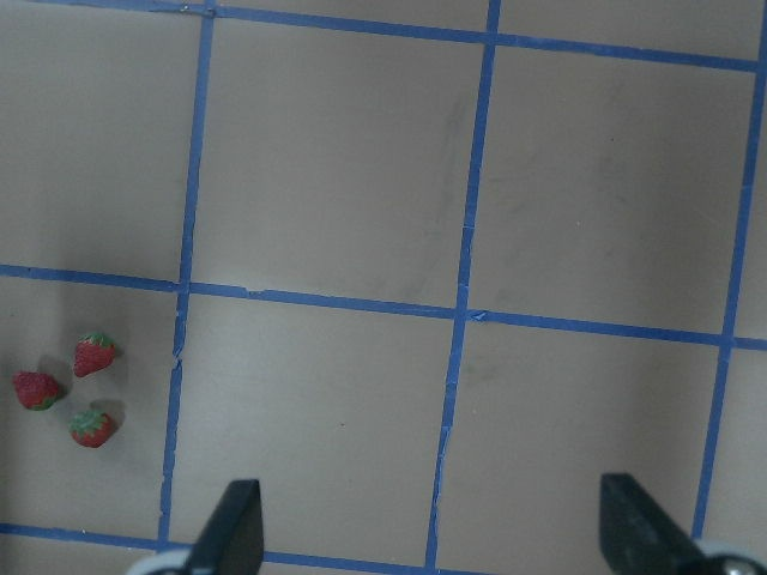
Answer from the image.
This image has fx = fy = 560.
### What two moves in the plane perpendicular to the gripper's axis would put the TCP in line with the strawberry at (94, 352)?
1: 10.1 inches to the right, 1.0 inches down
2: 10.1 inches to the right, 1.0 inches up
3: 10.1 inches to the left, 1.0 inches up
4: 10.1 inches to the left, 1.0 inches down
4: 10.1 inches to the left, 1.0 inches down

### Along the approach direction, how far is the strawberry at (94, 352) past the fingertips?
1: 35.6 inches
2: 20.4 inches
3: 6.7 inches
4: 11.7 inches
4: 11.7 inches

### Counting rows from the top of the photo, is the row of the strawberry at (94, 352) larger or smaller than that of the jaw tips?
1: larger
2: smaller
2: smaller

